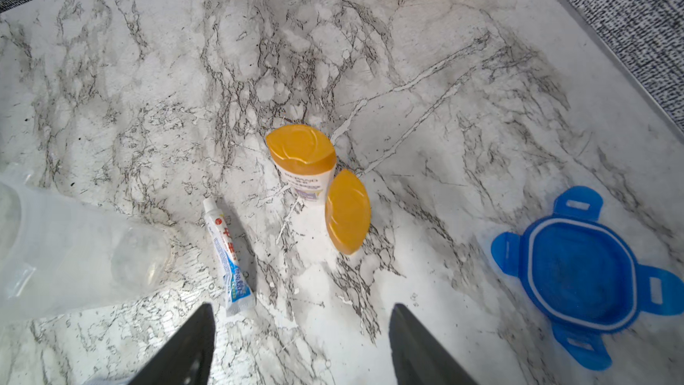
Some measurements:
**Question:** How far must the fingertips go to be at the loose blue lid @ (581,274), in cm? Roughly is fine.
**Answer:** 26 centimetres

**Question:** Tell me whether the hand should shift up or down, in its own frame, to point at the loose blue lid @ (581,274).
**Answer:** down

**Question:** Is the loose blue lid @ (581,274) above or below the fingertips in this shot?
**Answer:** above

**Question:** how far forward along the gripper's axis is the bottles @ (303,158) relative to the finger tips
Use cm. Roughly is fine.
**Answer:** 7 centimetres

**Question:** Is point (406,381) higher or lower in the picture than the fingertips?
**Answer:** lower

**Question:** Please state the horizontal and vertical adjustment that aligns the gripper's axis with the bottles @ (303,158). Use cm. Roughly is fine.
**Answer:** left by 0 centimetres, up by 3 centimetres

